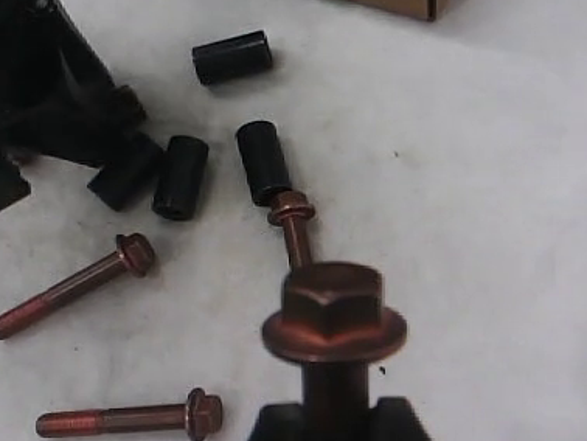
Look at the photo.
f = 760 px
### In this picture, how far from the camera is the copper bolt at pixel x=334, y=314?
0.095m

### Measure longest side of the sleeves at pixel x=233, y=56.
0.032m

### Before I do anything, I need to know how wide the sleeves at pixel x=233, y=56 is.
0.016m

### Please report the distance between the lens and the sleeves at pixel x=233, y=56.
0.315m

